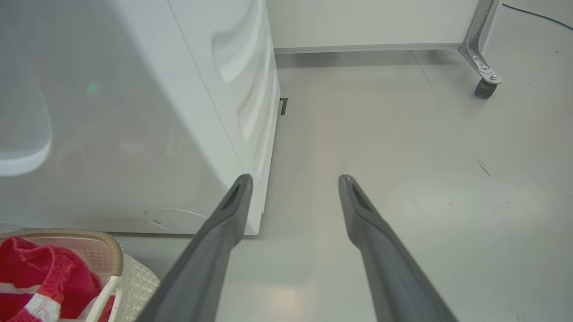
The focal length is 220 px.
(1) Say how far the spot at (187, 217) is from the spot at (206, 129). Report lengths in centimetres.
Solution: 17.2 cm.
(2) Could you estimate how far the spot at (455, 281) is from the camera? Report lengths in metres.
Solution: 0.313 m.
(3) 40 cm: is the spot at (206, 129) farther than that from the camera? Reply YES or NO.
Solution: NO.
